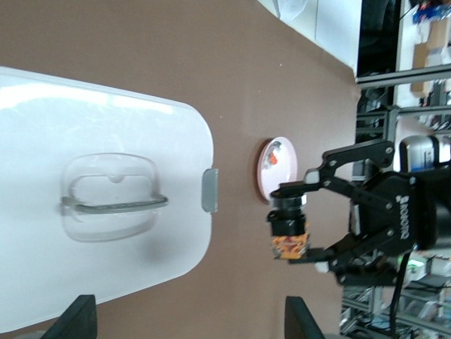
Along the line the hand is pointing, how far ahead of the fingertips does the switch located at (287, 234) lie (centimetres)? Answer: 15.0 centimetres
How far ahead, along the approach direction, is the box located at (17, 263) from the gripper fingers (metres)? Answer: 0.124 metres
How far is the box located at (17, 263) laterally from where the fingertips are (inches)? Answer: 6.5 inches left
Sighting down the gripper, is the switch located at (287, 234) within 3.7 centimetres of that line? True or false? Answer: false
